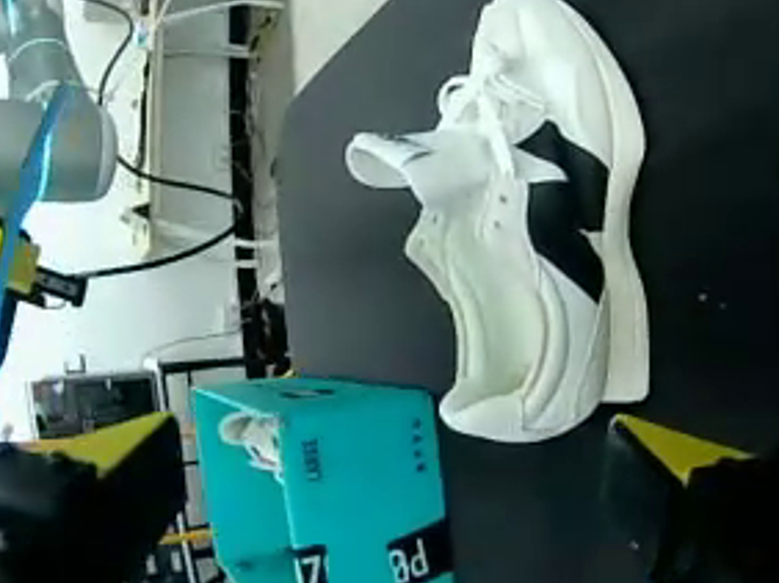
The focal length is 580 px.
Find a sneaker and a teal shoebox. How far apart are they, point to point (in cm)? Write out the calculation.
Sneaker: pixel (523, 178), depth ≈ 30.7 cm
Teal shoebox: pixel (321, 468), depth ≈ 46.4 cm
Offset across the image ≈ 26.7 cm
Depth offset = 46.4 − 30.7 = 15.7 cm
Distance = √(offset across the image² + depth offset²) = √(26.7² + 15.7²) = 31.0 cm
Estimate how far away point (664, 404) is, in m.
0.317
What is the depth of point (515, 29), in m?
0.352
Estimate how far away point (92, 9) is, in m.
3.221
